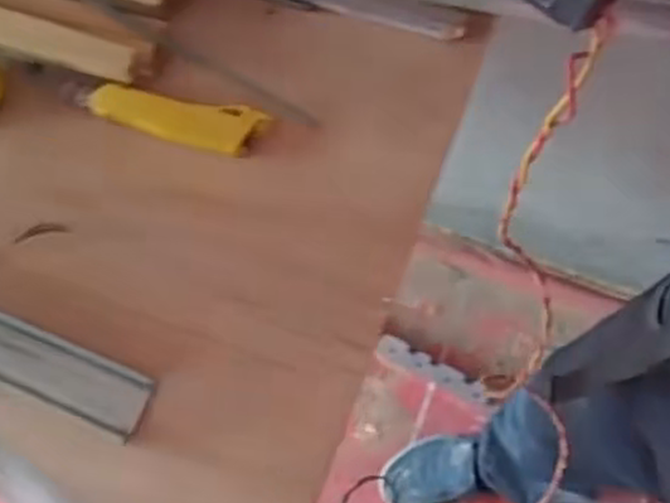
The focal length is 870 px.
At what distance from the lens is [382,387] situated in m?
1.545

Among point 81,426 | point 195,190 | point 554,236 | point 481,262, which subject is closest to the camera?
point 81,426

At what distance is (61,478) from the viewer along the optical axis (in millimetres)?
619

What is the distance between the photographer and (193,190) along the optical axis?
27.56 inches

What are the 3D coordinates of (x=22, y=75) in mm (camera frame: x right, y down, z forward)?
(-259, -146, 710)

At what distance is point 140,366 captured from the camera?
648 mm

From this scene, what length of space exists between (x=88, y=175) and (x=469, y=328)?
1.020m

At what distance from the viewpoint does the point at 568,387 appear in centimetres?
72.3

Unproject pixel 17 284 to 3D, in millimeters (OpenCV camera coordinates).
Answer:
(-250, 26, 673)

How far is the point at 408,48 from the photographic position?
734mm

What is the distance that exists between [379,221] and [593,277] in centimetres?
97.0

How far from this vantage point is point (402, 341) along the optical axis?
60.09 inches

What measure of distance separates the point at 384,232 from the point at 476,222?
866mm

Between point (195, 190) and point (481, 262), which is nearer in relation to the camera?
point (195, 190)

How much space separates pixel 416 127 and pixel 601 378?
23.4 centimetres

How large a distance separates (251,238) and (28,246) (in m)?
0.179

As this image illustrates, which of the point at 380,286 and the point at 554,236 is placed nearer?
the point at 380,286

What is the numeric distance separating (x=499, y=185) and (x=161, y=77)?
0.826 meters

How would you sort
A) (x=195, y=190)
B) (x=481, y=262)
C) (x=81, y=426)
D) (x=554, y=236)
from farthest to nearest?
(x=481, y=262), (x=554, y=236), (x=195, y=190), (x=81, y=426)

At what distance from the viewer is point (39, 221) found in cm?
69.5

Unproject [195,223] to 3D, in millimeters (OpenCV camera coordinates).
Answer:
(-111, -22, 694)

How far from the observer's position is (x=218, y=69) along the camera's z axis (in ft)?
2.310
